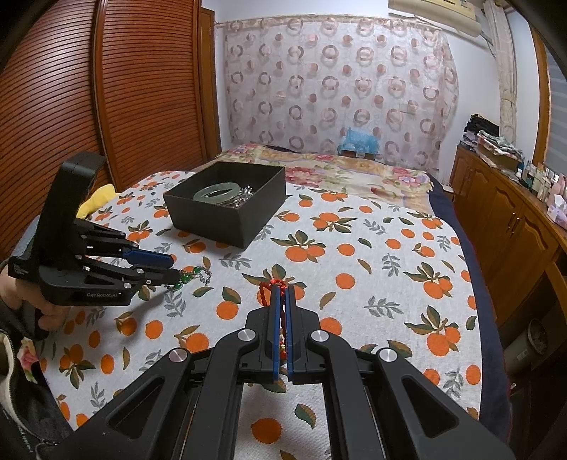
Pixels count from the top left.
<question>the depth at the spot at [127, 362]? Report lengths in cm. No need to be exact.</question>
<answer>about 14 cm</answer>
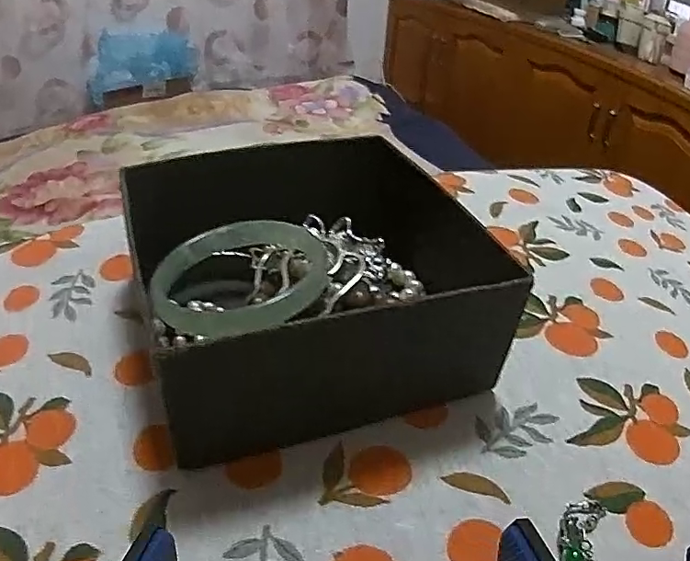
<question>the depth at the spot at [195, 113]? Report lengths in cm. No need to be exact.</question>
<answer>about 127 cm</answer>
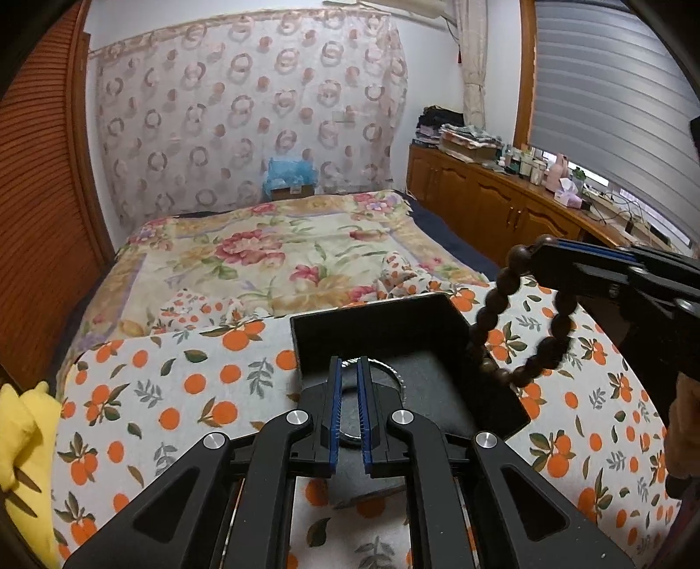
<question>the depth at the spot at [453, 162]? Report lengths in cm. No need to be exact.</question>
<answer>about 155 cm</answer>
